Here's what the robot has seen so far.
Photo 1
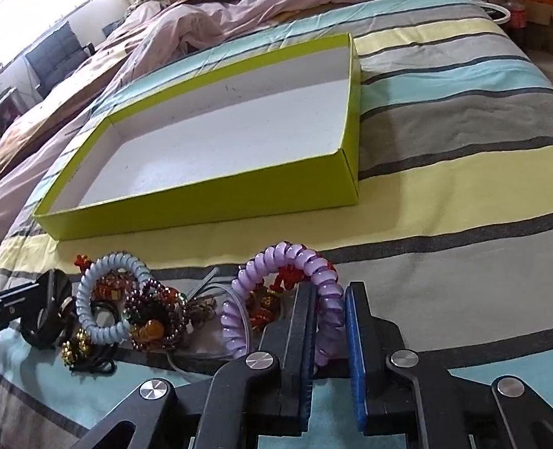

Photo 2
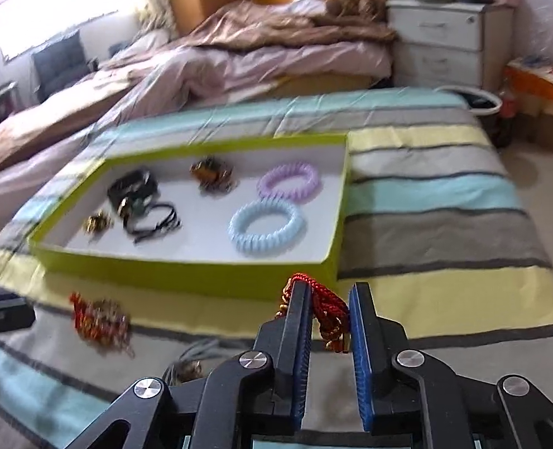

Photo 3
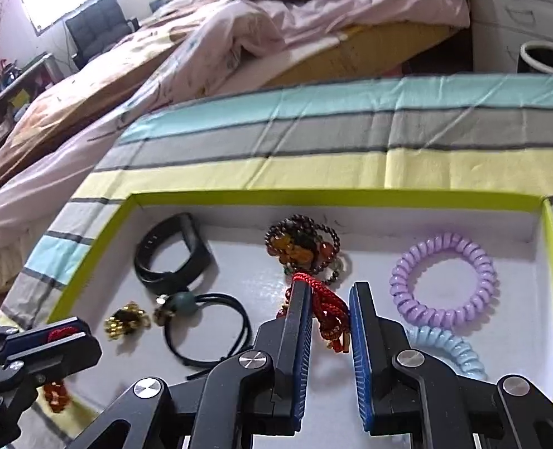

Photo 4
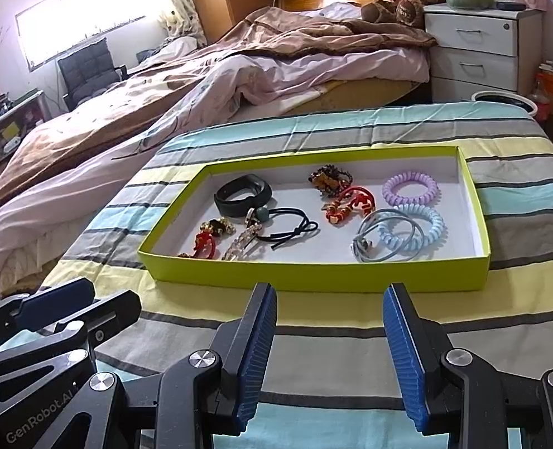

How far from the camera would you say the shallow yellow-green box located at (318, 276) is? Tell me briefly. Along the camera's viewing axis, the shallow yellow-green box located at (318, 276) is 23.3 centimetres out.
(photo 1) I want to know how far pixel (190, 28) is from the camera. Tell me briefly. The distance from the camera to pixel (190, 28) is 80.5 centimetres.
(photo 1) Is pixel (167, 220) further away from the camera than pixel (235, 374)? yes
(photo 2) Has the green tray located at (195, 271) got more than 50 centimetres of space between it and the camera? no
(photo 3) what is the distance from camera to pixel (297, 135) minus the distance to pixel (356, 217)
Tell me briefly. Behind pixel (356, 217), at a greater camera distance, sits pixel (297, 135), by 10.1 centimetres.
